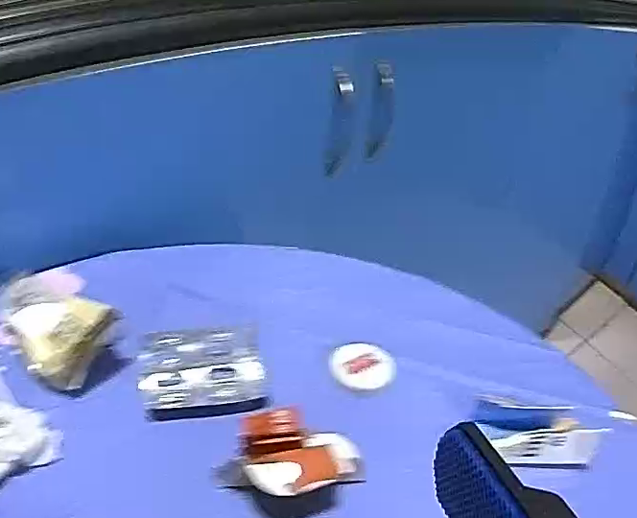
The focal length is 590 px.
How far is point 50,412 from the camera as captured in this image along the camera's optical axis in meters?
0.32

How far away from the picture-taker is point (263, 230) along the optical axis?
58.0 cm

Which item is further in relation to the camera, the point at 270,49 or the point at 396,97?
the point at 396,97

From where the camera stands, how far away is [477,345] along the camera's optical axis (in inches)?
16.42

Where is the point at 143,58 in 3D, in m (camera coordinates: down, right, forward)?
(-0.151, -0.125, 0.409)

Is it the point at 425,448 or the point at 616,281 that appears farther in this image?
the point at 616,281

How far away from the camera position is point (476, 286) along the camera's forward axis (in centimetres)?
97.7

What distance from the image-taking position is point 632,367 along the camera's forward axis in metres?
1.31

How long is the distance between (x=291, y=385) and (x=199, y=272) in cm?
12.5

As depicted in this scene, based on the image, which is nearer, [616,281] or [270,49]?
[270,49]

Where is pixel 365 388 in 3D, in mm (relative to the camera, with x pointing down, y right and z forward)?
(79, 30, 359)

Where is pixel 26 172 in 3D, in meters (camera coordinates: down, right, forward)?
(-0.066, -0.211, 0.392)

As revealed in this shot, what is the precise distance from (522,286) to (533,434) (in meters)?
0.83

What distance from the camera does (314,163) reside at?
0.57 m

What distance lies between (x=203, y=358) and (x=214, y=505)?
0.10m

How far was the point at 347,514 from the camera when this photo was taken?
29.5 centimetres

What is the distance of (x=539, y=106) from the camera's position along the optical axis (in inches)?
31.77

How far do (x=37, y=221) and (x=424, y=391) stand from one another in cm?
31.1

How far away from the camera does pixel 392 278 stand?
467mm

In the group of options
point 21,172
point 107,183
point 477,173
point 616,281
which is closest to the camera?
point 21,172

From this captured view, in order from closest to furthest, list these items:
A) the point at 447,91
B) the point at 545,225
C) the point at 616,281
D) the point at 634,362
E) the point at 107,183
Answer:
the point at 107,183, the point at 447,91, the point at 545,225, the point at 634,362, the point at 616,281

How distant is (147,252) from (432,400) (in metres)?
0.24

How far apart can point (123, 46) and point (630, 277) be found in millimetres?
1491
